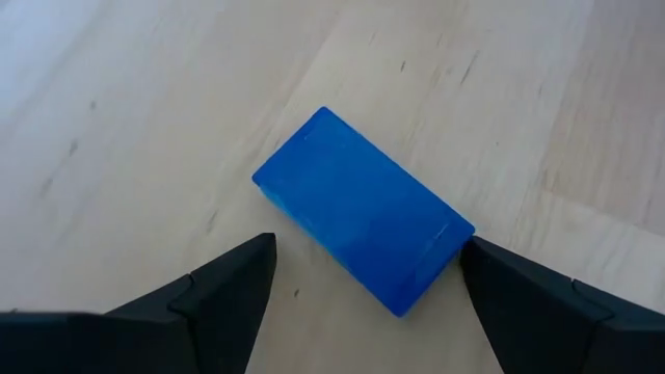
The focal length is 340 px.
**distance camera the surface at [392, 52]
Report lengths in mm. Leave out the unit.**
131

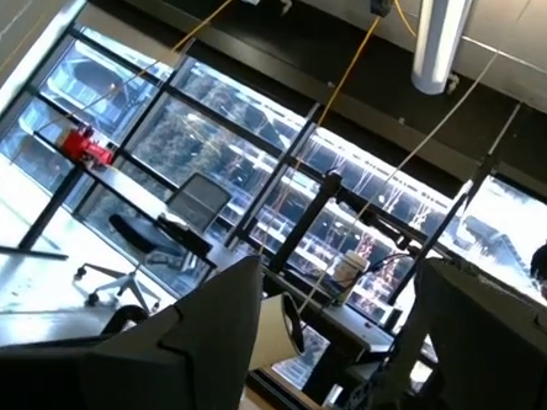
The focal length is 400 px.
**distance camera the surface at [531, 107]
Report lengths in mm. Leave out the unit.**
3129

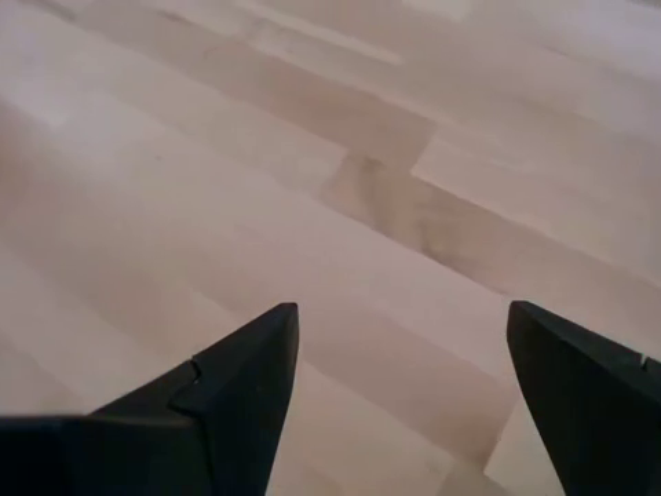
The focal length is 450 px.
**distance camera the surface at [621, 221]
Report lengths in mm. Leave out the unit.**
262

